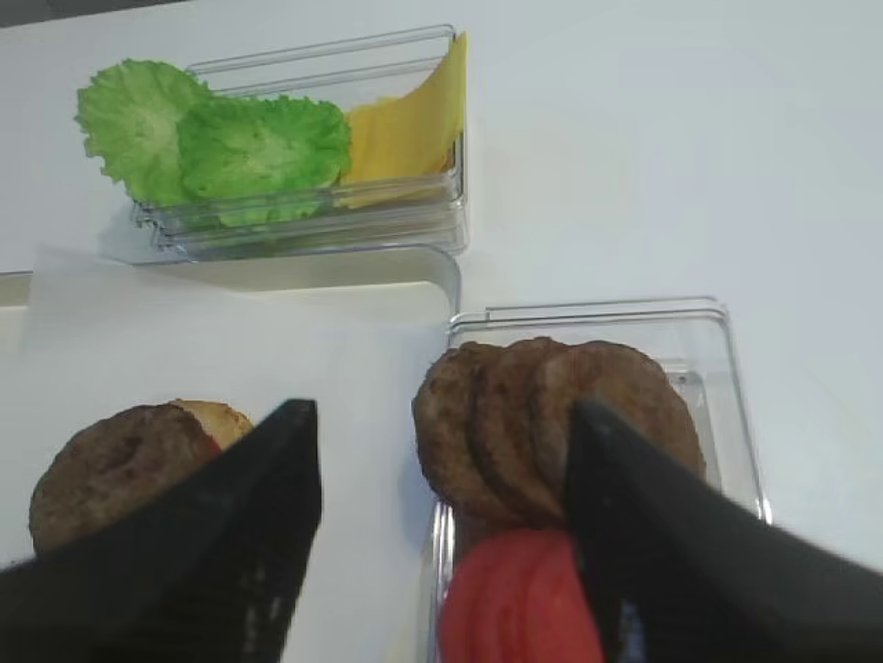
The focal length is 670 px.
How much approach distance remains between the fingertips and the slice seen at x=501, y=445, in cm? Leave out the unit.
14.0
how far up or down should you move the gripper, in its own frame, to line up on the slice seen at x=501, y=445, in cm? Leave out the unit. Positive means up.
-9.0
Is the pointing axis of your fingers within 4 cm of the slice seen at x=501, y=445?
No
